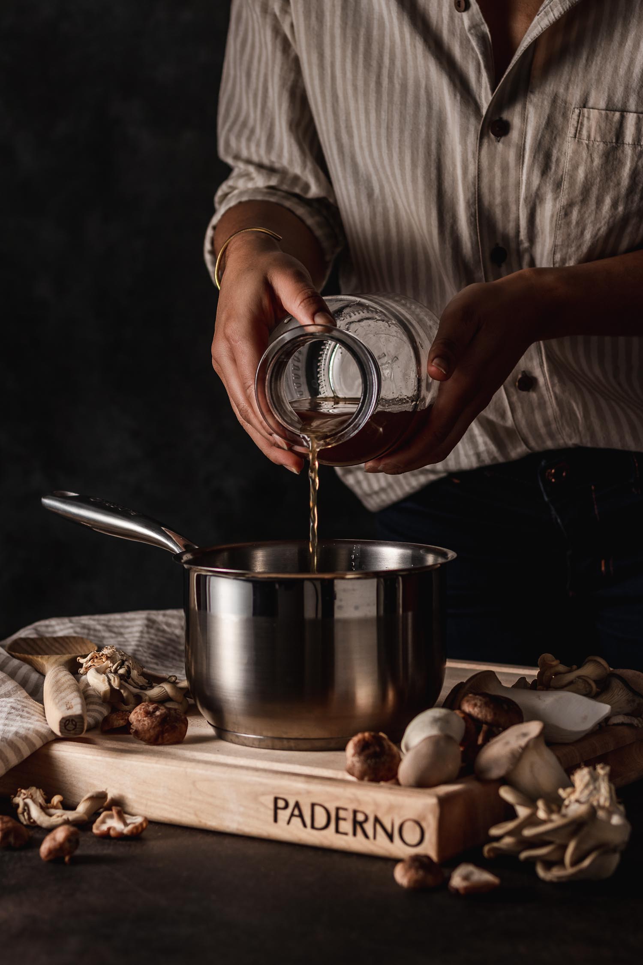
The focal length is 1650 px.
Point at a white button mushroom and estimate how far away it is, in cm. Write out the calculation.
Location: (431, 762)
Opposite edges: (398, 780), (458, 747)
Size in the image = √((458 − 398)² + (780 − 747)²) = 68 px
Physical size ≈ 4.0 cm
Depth = focal length × physical size ÷ size in the image = 1650 × 4.0 ÷ 68 = 97.1 cm
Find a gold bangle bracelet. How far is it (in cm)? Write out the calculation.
Location: (229, 241)
Opposite edges: (214, 266), (268, 228)
Size in the image = √((268 − 214)² + (266 − 228)²) = 66 px
Physical size ≈ 5.3 cm
Depth = focal length × physical size ÷ size in the image = 1650 × 5.3 ÷ 66 = 132.5 cm
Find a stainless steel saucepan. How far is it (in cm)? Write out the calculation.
Location: (300, 631)
Opposite edges: (43, 501), (442, 680)
Size in the image = √((442 − 43)² + (680 − 501)²) = 437 px
Physical size ≈ 27.6 cm
Depth = focal length × physical size ÷ size in the image = 1650 × 27.6 ÷ 437 = 104.2 cm
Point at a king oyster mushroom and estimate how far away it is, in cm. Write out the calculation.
Location: (539, 707)
Opposite edges: (454, 687), (599, 722)
Size in the image = √((599 − 454)² + (722 − 687)²) = 149 px
Physical size ≈ 9.6 cm
Depth = focal length × physical size ÷ size in the image = 1650 × 9.6 ÷ 149 = 106.3 cm
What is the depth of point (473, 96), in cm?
130.2
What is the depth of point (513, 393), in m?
1.35
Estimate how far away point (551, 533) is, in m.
1.39
